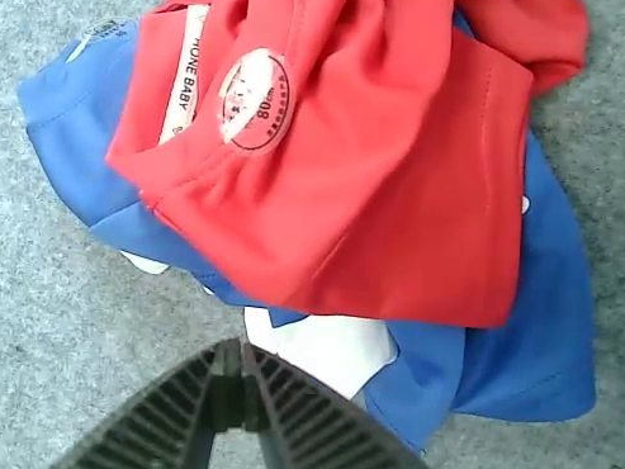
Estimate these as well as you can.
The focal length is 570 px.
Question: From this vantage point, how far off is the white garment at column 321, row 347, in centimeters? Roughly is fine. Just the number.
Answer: 24

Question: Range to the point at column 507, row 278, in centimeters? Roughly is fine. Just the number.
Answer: 22

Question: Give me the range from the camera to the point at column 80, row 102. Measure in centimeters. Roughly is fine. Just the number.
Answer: 24

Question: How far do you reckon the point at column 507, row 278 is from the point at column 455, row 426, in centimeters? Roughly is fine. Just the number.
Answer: 9

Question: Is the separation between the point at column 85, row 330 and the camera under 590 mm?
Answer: Yes.

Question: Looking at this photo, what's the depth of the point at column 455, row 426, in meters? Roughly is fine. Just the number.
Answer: 0.27

